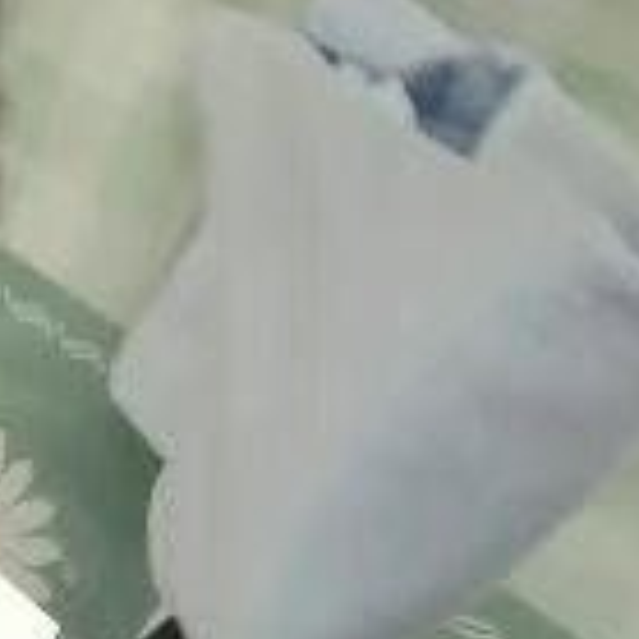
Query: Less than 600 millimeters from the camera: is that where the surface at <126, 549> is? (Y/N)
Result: Y.
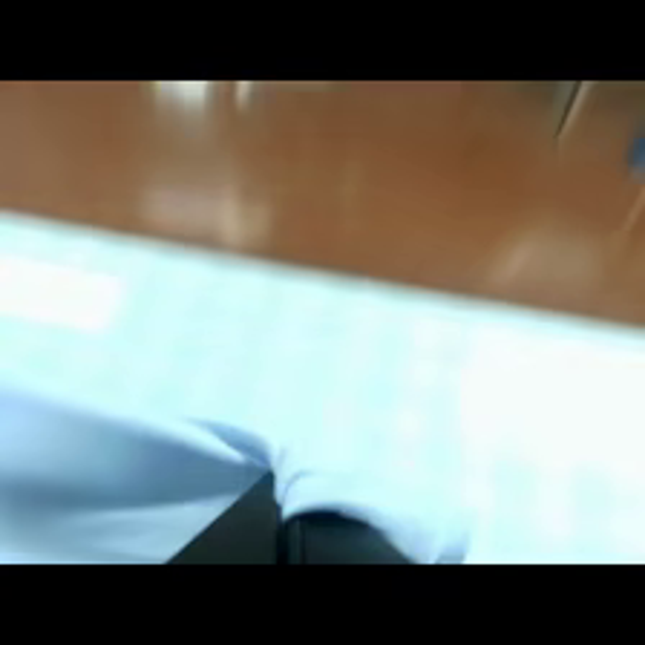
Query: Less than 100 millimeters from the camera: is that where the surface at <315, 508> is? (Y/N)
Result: N.
